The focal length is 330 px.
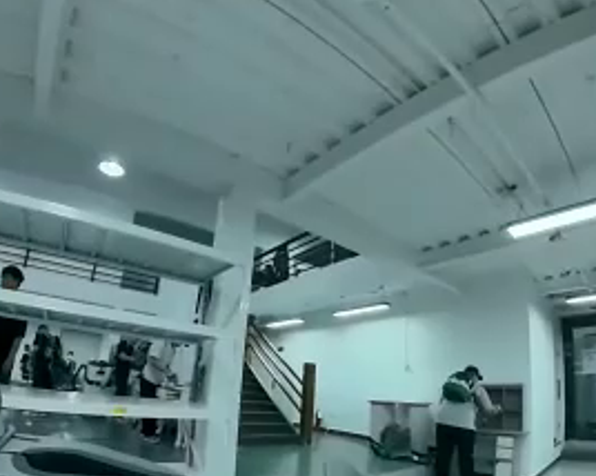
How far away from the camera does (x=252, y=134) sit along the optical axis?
100.86 inches

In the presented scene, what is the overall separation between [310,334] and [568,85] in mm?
5981

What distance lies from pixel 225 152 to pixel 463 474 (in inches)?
163.50

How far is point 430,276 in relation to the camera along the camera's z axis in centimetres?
419.4

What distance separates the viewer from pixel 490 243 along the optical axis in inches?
134.41

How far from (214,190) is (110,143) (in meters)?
0.87

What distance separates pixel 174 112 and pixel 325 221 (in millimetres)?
1640

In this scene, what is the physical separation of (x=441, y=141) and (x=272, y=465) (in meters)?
3.88

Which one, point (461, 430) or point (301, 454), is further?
point (301, 454)

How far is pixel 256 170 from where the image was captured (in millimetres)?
2886

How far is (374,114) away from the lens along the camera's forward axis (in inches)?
89.74

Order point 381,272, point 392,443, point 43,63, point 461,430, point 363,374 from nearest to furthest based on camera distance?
point 43,63
point 461,430
point 392,443
point 381,272
point 363,374

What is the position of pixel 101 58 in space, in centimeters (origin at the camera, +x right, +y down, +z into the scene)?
(-119.7, -116.9, 190.8)

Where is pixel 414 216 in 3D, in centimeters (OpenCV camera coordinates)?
(119.2, -24.4, 340.6)

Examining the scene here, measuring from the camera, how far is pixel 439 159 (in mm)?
2578

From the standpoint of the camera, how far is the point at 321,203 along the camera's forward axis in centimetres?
327.3

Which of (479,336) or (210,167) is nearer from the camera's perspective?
(210,167)

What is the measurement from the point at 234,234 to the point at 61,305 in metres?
1.49

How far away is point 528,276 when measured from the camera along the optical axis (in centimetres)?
409.4

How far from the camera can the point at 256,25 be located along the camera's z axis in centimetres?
175.3

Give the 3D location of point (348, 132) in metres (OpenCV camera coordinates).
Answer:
(0.355, -0.771, 2.458)

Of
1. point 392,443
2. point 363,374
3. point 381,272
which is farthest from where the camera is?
point 363,374

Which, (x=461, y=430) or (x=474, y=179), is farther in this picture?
(x=461, y=430)
